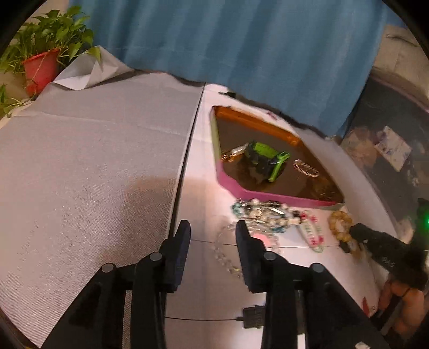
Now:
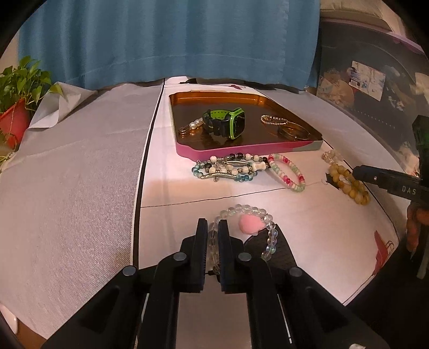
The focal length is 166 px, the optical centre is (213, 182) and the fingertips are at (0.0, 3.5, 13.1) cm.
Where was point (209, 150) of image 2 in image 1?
[253, 192]
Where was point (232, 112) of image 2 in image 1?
[280, 156]
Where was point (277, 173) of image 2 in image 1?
[308, 233]
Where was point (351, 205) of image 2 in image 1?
[352, 271]
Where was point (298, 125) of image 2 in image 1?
[326, 180]
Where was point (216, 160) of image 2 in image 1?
[257, 205]
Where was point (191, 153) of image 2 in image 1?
[233, 187]
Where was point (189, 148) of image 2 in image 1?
[234, 182]
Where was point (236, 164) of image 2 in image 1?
[273, 213]
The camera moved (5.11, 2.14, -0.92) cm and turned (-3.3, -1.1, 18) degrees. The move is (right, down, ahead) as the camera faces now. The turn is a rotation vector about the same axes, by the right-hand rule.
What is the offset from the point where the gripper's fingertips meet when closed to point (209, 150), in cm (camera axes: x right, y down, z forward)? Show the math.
Match in image 1: (253, 192)
Lens distortion: small
Corrected for the turn = (253, 192) rotated by (3.3, 1.1, -18) degrees = (256, 169)
Disparity in x = 256 - 209 = 47 px
Pixels from centre = 256 - 213 = 43 px
Depth = (focal length × move right - pixels from centre × move ahead) / disparity = (166 × 5.11 - 43 × (-0.92)) / 47 = (848.26 - (-39.56)) / 47 = 887.82 / 47 = 18.9 cm
Right of the camera = (x - centre x) × depth / focal length = (209 - 213) × 18.9 / 166 = -0.5 cm
Down from the camera = (y - centre y) × depth / focal length = (150 - 182) × 18.9 / 166 = -3.6 cm
Offset = (right, down, depth) - fingertips = (-0.5, -3.6, 18.9) - (0.0, 3.5, 13.1) = (-0.5, -7.1, 5.8) cm
Between the fingers? no
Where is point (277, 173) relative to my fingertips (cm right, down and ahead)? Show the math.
Match in image 1: (308, 233)
Lens distortion: too large to triangulate
Estimated depth ≈ 16.8 cm
Right of the camera ≈ 6.9 cm
Down from the camera ≈ -1.0 cm
Offset = (right, down, depth) - fingertips = (6.9, -1.0, 16.8) - (0.0, 3.5, 13.1) = (6.9, -4.5, 3.7) cm
Between the fingers? no
